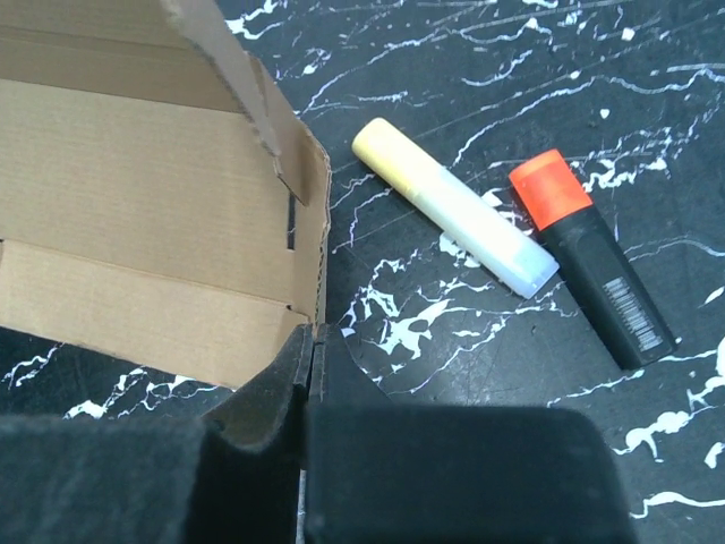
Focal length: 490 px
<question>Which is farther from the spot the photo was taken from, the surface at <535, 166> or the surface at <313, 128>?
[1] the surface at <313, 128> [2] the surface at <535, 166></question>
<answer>1</answer>
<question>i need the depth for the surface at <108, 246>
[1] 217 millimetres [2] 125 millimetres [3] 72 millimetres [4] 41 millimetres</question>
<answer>1</answer>
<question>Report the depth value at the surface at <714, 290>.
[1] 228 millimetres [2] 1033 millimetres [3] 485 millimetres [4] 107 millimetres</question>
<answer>1</answer>
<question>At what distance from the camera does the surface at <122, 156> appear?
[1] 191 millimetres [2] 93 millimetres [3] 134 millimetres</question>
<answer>1</answer>
